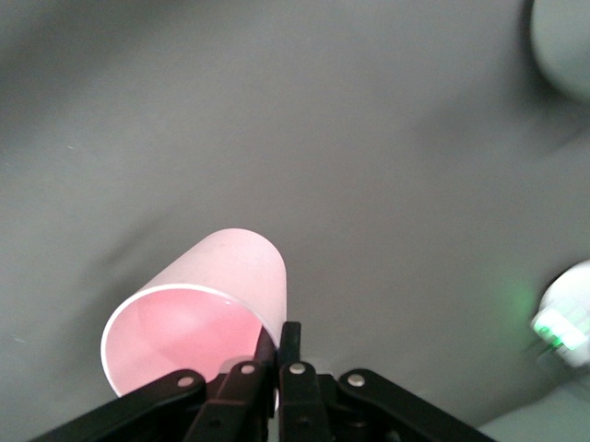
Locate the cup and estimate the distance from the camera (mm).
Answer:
x=207, y=304, 207 millimetres
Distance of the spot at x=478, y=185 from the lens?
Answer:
593 millimetres or so.
